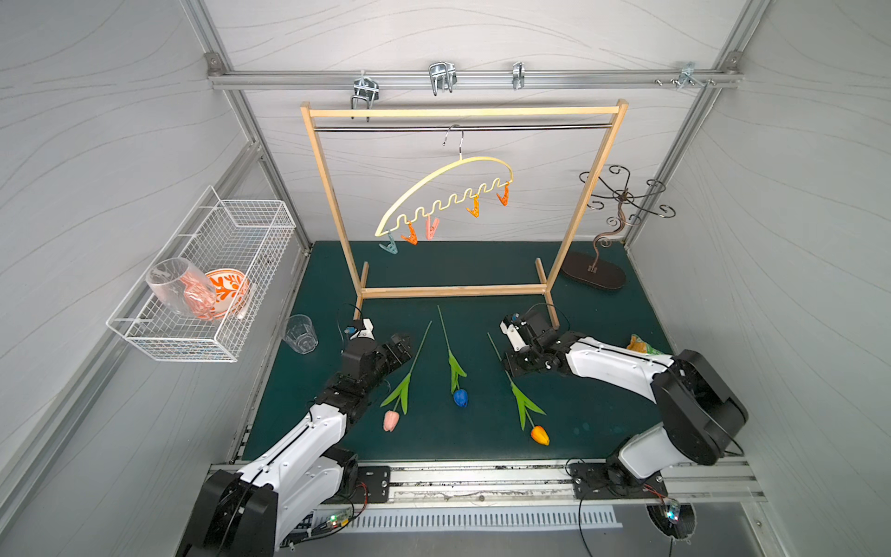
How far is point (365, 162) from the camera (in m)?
1.03
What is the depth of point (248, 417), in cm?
89.6
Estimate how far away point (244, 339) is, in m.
0.63
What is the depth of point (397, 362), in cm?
76.6
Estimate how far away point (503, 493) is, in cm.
74.2
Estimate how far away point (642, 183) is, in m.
0.94
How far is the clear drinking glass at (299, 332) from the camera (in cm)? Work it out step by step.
Edge pixels: (299, 313), (299, 352)
Actual size ~ 11.0 cm
Apparent size = 352 - 313 = 39 px
Focal length ~ 340 px
Distance from the camera = focal length * actual size / apparent size = 340 * 11.0 / 39 = 95.9 cm
